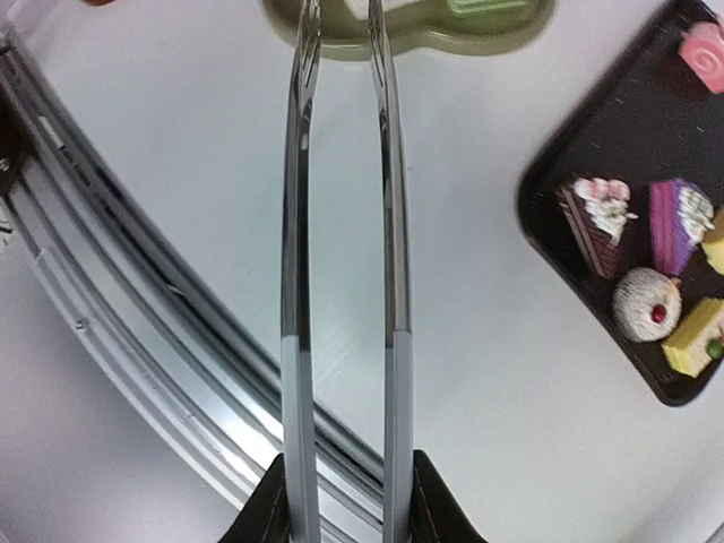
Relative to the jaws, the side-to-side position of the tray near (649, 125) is twenty-five centimetres right.
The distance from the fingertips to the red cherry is twenty-four centimetres.
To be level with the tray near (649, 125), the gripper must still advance twenty-one centimetres.
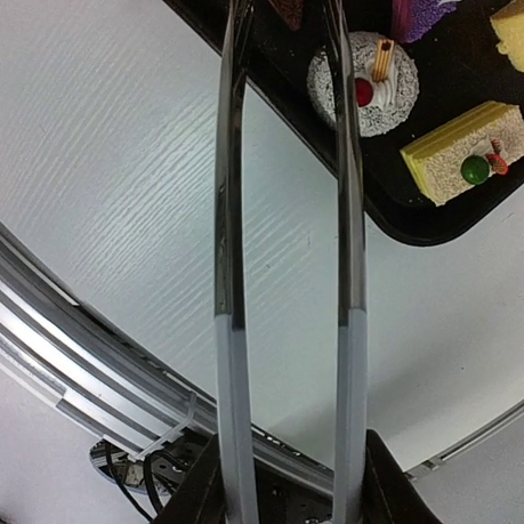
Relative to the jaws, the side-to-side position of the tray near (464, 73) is ten centimetres right.
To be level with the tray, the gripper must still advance fifteen centimetres.
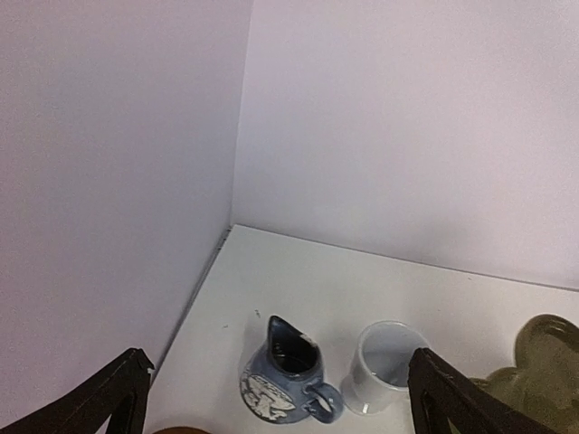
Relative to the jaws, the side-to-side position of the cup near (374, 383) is nine centimetres right.
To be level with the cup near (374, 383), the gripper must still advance nine centimetres.
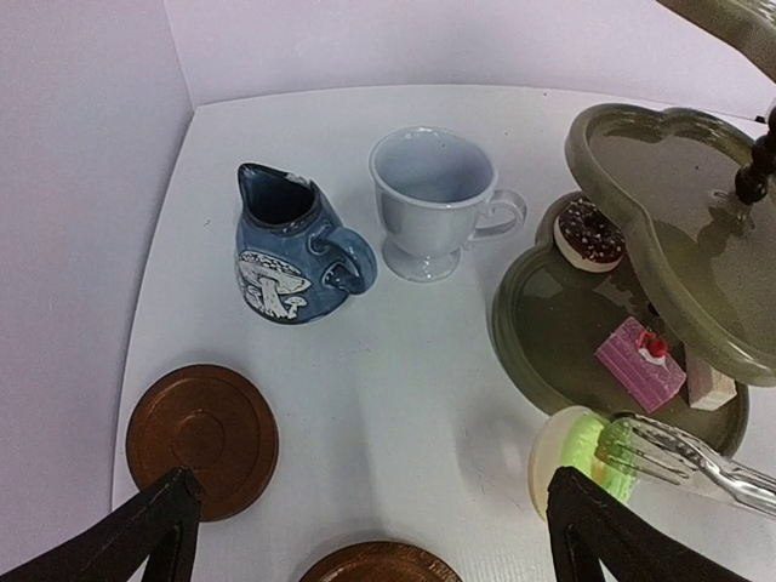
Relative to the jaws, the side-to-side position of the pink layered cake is eighteen centimetres right.
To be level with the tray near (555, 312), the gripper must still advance twenty centimetres.
